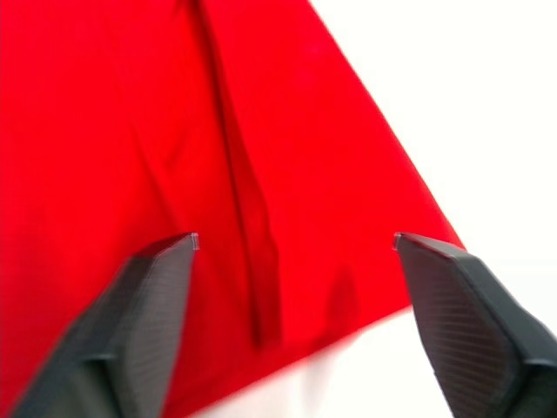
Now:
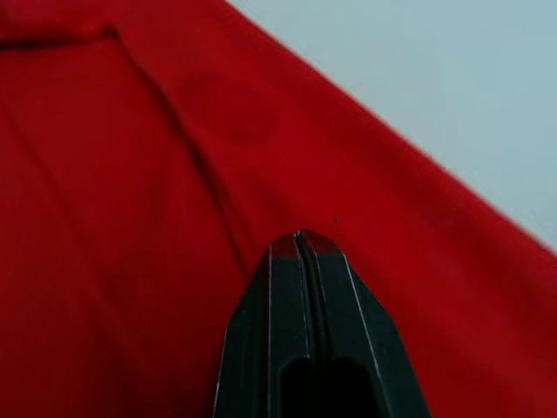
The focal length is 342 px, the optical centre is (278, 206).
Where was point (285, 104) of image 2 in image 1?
out of view
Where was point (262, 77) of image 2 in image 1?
out of view
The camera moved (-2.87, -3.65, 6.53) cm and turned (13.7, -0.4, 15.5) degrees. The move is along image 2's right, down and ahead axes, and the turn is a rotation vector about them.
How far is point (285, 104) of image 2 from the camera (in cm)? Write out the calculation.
Same point in image 1: out of view, so can't triangulate
Estimated depth ≈ 13.1 cm
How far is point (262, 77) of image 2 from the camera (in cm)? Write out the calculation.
Same point in image 1: out of view, so can't triangulate
Estimated depth ≈ 13.8 cm
